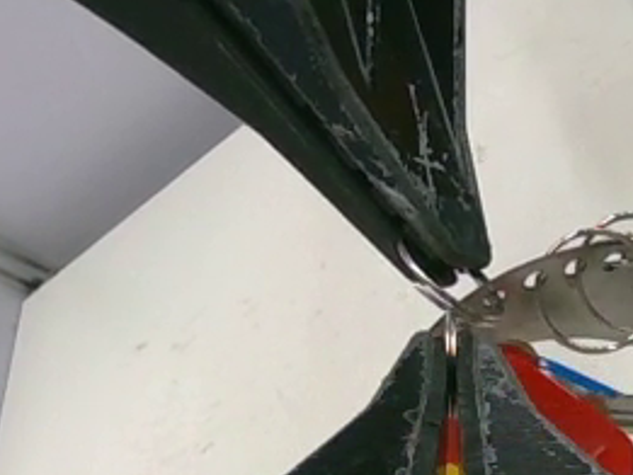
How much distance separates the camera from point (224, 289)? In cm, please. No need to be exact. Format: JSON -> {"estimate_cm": 72}
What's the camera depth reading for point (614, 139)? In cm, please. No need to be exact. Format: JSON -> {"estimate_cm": 50}
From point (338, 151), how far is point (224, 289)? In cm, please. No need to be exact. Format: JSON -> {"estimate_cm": 56}
